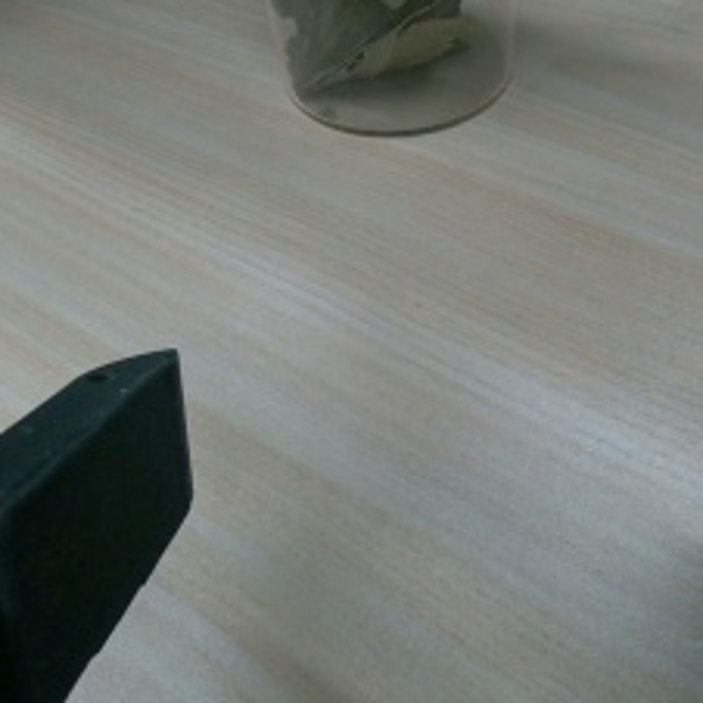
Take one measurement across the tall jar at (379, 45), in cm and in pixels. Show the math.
Real size: about 6.0 cm
Endpoints: (278, 45), (511, 45)
Apparent size = 511 - 278 = 233 px
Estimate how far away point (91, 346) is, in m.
0.140
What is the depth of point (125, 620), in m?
0.107
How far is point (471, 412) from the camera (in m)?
0.128
